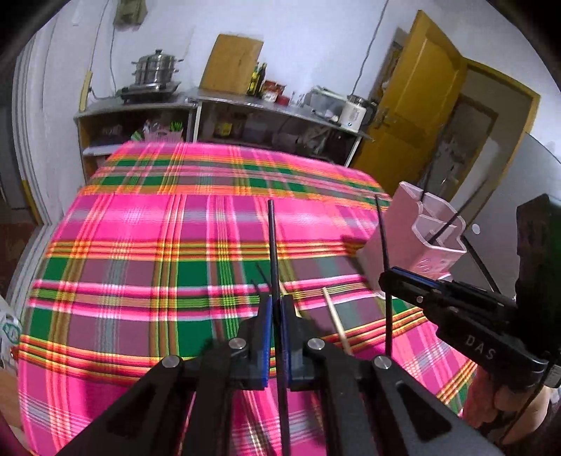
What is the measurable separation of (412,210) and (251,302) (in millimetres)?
223

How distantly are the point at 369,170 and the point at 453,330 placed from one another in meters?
1.743

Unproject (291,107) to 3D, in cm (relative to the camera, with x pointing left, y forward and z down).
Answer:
(-8.7, 123.8, -93.3)

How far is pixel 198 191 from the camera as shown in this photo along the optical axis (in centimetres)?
33.4

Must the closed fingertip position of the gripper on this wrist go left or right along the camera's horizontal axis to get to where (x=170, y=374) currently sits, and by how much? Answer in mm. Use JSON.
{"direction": "left", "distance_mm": 38}

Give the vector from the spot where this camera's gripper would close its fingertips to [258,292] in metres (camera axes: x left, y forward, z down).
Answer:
(0.022, 0.108, 0.018)

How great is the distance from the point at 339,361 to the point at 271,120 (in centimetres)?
158.4

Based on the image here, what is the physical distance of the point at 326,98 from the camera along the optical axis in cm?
119.3

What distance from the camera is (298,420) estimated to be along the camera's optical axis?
0.494 ft

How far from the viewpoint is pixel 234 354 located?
0.242 feet

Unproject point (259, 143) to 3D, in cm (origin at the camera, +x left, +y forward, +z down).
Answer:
(13.6, 144.1, -74.3)

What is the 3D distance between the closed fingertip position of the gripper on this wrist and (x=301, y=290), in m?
0.132

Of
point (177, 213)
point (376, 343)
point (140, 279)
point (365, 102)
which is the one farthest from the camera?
point (365, 102)

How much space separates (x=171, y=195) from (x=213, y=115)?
1.198 metres

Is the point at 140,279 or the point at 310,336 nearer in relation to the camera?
the point at 310,336

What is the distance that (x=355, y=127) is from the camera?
3.809 ft

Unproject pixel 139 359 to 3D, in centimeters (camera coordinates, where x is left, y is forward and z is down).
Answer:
(12.8, 14.7, 10.5)

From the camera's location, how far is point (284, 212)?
0.357m

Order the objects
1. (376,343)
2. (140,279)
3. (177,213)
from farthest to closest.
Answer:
(177,213) → (376,343) → (140,279)

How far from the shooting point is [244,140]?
4.575 feet

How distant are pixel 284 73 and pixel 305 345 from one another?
1.681 m

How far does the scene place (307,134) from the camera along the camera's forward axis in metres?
1.462

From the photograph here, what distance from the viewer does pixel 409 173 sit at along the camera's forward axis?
5.580 feet

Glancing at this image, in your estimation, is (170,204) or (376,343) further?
(170,204)

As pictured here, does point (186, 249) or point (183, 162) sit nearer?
point (186, 249)

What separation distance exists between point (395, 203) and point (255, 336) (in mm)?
264

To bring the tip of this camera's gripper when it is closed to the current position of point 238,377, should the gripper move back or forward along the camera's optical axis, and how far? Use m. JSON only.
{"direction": "back", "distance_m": 0.065}
